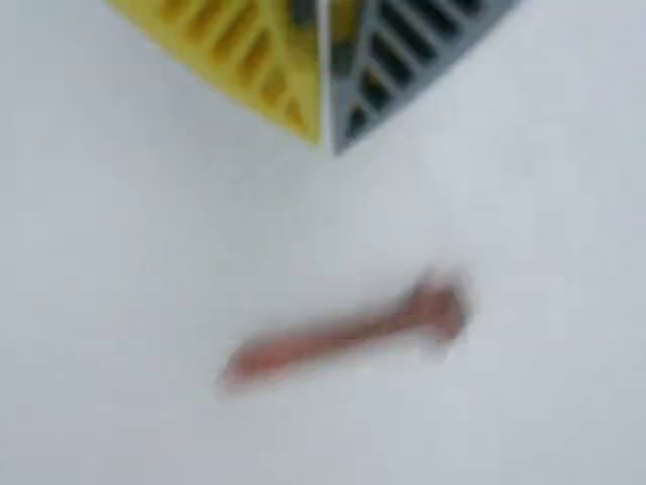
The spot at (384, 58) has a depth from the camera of 9.1 cm.
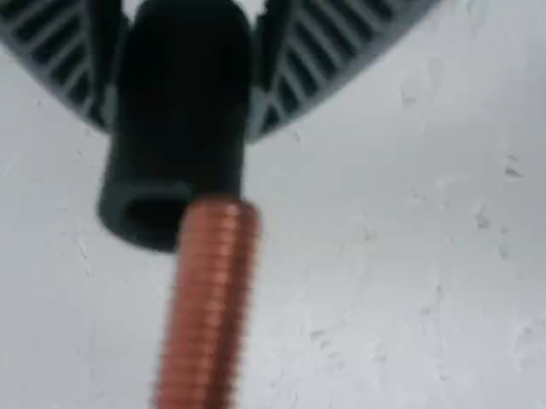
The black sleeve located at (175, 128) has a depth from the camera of 5.6 cm.
